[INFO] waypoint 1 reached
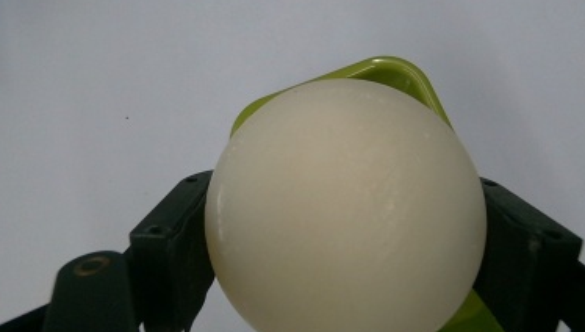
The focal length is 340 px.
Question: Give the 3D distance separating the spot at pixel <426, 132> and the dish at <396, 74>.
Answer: 8.7 cm

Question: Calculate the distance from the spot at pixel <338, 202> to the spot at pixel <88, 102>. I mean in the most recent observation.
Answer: 19.1 cm

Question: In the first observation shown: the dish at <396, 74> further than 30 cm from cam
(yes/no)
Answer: no

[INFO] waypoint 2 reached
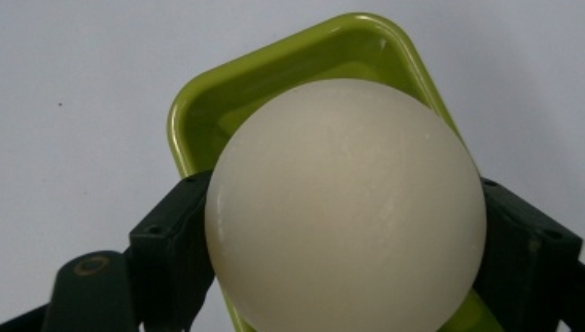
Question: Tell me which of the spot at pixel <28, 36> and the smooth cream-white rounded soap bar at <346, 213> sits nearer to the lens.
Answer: the smooth cream-white rounded soap bar at <346, 213>

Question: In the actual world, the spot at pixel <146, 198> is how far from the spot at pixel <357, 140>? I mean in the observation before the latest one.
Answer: 14.9 cm

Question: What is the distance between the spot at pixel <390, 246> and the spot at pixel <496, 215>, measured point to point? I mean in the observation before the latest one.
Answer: 2.7 cm

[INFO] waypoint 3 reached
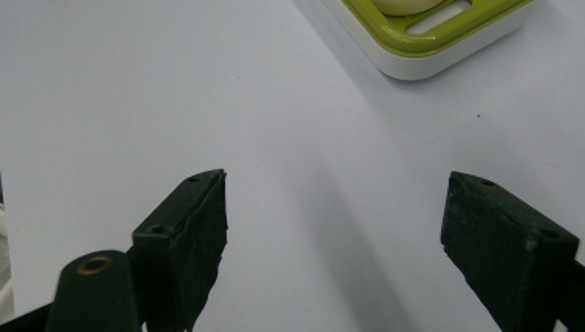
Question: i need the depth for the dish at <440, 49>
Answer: 16.0 cm

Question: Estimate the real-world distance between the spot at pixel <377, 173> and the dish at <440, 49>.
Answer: 6.6 cm

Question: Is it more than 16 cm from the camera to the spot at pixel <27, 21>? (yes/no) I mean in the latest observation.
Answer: yes

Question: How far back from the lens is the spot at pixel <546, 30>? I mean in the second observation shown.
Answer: 14.8 cm

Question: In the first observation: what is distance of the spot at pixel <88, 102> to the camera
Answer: 20.3 cm

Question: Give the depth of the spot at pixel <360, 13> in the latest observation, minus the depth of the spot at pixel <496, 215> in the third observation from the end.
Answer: 9.5 cm

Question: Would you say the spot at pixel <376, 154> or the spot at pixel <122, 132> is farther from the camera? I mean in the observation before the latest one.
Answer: the spot at pixel <122, 132>

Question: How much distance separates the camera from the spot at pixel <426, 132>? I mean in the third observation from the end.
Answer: 7.3 cm

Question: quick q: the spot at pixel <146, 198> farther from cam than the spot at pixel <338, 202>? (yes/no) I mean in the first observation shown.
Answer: yes

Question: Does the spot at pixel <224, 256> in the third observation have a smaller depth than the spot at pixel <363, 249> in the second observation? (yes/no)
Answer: no

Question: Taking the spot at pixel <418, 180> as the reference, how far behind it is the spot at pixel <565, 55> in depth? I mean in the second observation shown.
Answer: 7.6 cm

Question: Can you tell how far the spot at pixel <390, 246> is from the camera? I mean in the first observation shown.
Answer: 7.0 cm

